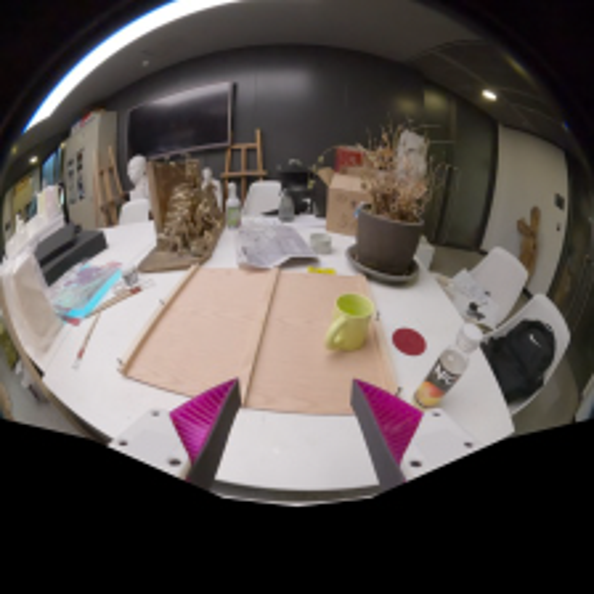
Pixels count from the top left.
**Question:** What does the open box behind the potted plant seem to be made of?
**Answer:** It seems to be made of cardboard.

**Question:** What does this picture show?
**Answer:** A gripper with two magenta-padded fingers reaches over a white table holding a wooden board, a yellow-green mug, a potted dried plant, bottles and other items in a dark-walled room.

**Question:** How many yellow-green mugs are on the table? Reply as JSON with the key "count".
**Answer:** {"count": 1}

**Question:** What's the distance from my viewpoint to the small round red coaster at column 409, row 340 (cm)?
**Answer:** 49.9 centimetres

**Question:** Give me the depth of the yellow-green mug at column 351, row 322. Report lengths in cm.
**Answer:** 42.4 centimetres

**Question:** what is the distance from camera to point column 247, row 102 minus the distance to point column 239, row 433
Report lengths in cm.
**Answer:** 153.6 centimetres

**Question:** Need to know if point column 224, row 157 is further from the camera than point column 157, row 375.
**Answer:** yep

